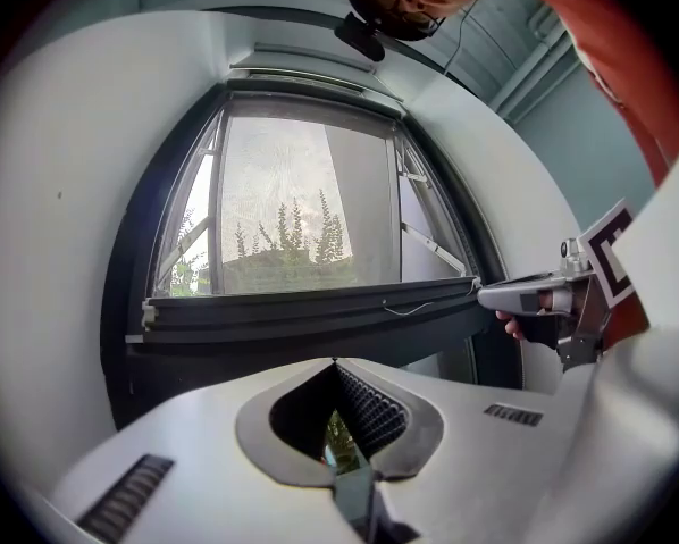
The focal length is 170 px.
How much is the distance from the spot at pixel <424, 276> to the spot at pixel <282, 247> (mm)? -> approximately 514 millimetres
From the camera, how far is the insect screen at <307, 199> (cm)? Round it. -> approximately 57 centimetres
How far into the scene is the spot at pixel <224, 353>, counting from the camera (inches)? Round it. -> approximately 7 inches
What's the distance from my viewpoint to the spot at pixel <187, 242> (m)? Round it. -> approximately 0.31 metres
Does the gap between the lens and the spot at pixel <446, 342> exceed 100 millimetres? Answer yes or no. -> yes
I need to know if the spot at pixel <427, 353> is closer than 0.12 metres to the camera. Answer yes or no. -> no
